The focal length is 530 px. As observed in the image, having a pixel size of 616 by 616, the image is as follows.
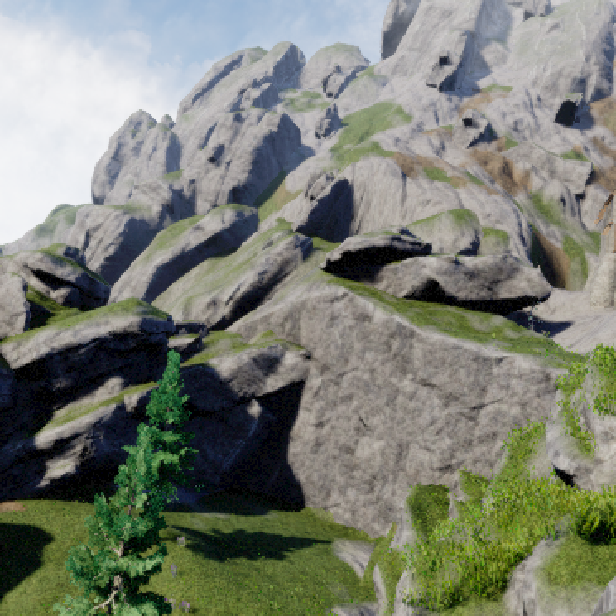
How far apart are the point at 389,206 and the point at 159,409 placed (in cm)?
4834

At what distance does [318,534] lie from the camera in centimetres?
4104

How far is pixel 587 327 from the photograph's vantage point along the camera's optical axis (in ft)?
165

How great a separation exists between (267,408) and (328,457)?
6.45 m

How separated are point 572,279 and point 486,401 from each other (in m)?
40.7

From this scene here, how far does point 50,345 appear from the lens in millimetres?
34951

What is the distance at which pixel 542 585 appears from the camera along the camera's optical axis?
15.9 metres

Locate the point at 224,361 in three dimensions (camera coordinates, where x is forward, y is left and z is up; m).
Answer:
(45.23, 7.23, -4.25)

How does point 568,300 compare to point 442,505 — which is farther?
point 568,300

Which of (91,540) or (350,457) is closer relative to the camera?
(91,540)

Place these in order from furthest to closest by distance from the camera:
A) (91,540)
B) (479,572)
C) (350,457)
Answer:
(350,457) → (91,540) → (479,572)

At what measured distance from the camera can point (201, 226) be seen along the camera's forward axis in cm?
7527

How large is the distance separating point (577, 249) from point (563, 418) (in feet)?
175

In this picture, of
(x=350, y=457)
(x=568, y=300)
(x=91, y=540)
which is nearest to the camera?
(x=91, y=540)

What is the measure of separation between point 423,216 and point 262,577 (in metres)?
48.3

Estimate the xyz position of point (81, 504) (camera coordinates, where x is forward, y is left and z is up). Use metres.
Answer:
(35.05, 14.78, -12.45)

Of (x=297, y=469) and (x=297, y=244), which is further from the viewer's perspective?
(x=297, y=244)

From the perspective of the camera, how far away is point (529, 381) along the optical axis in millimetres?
36741

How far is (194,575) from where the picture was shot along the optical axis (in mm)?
29943

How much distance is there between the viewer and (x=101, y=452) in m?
35.3

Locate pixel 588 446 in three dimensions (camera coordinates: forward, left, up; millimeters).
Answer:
(23500, -10693, -5069)

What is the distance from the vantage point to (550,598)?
51.2 feet

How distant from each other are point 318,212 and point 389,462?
3727cm
